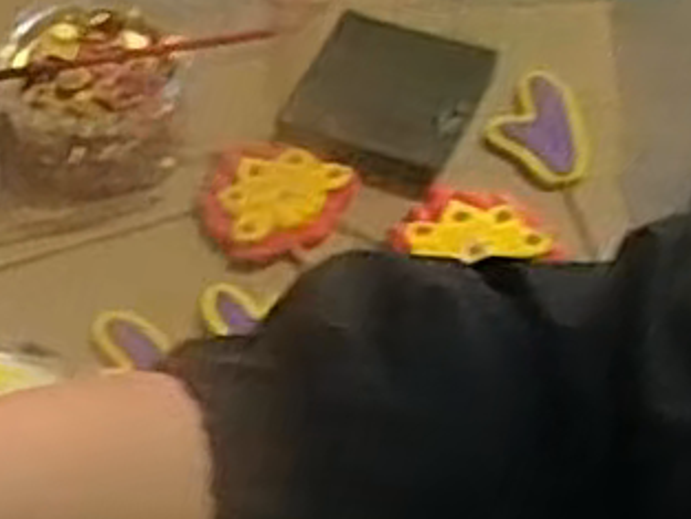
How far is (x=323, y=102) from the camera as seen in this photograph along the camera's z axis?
85.7 centimetres

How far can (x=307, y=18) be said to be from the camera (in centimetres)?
92.2

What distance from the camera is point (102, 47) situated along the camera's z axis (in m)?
0.840

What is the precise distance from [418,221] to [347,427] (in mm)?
438

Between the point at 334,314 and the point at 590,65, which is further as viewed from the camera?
the point at 590,65

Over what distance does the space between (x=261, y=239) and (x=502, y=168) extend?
0.134m

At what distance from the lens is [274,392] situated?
385mm

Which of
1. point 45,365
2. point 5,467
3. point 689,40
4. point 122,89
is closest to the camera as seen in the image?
point 5,467

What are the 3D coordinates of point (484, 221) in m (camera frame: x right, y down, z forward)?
(0.069, -0.019, 0.814)

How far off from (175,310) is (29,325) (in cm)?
7.6

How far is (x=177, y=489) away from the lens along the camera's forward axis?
1.240 feet

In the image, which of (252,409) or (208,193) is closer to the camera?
(252,409)

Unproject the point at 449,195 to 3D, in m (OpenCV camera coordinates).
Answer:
(0.052, -0.032, 0.826)

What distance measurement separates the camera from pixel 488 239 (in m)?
0.806

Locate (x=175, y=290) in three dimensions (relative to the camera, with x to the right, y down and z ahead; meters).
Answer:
(-0.087, 0.016, 0.812)

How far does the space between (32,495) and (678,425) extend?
0.497 ft

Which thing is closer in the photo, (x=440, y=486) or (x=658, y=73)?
(x=440, y=486)

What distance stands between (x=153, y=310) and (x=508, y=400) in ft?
1.453

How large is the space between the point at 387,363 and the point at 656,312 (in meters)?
0.066

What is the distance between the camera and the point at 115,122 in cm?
82.4

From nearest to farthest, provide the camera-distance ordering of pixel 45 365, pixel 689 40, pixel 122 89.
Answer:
1. pixel 45 365
2. pixel 122 89
3. pixel 689 40

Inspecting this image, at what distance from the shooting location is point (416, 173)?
0.854 m

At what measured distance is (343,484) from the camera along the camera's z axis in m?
0.380
